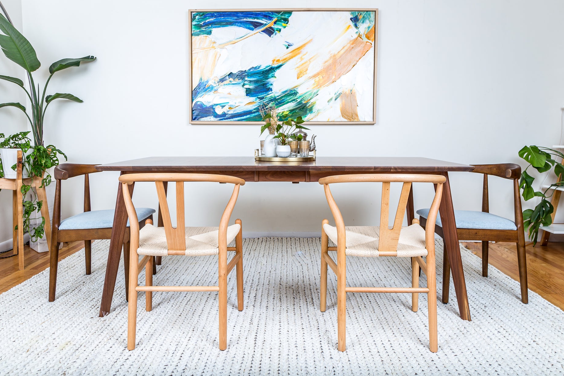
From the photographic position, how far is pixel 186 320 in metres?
1.64

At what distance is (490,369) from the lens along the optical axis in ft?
4.22

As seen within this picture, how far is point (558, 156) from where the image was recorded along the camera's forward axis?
3.02 metres

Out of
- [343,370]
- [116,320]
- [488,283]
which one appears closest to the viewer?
[343,370]

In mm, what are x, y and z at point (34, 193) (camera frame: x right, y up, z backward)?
(-1913, -39, -2626)

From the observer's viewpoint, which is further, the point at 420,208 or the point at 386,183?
the point at 420,208

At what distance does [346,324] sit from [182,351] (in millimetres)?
755

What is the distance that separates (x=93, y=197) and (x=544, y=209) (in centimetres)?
398

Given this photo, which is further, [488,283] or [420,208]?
[420,208]

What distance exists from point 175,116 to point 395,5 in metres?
2.16

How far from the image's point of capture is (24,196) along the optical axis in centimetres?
259

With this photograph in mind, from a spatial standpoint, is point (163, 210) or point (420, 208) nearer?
point (163, 210)

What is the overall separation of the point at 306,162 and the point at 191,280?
3.41ft

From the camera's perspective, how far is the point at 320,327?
1.58 m

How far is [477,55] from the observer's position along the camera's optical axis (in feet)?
9.77

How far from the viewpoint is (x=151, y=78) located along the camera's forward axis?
3.05 meters

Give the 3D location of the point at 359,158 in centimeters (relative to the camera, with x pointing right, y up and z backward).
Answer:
(51, 20, -227)

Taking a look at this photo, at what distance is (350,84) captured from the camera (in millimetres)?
3007

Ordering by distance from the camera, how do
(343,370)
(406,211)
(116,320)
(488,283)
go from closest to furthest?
1. (343,370)
2. (116,320)
3. (488,283)
4. (406,211)

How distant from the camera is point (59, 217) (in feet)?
5.62

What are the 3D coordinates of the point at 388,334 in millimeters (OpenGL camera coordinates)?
(476, -654, -1524)

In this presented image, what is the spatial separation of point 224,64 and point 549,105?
2887 millimetres

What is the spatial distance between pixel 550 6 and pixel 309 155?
105 inches
